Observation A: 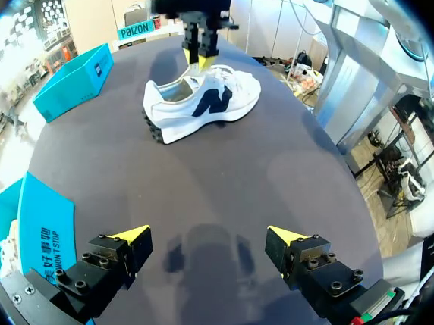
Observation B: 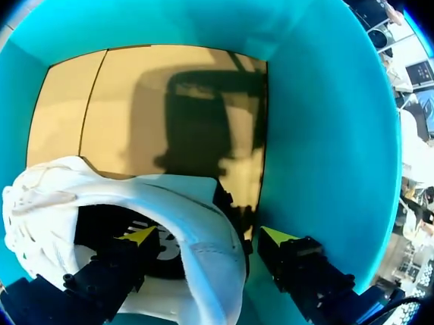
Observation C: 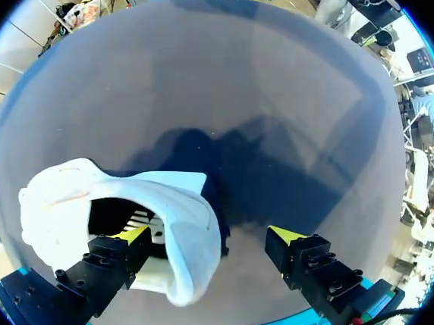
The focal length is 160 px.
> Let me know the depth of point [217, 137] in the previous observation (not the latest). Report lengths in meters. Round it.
0.16 m, roughly.
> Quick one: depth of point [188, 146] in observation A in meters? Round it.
Roughly 0.32 m.
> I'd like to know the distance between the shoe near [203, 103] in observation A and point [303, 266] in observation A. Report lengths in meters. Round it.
The distance is about 0.29 m.
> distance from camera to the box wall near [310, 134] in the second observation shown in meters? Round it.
About 0.10 m.
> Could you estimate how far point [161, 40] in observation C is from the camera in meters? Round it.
The camera is 0.17 m from point [161, 40] in observation C.
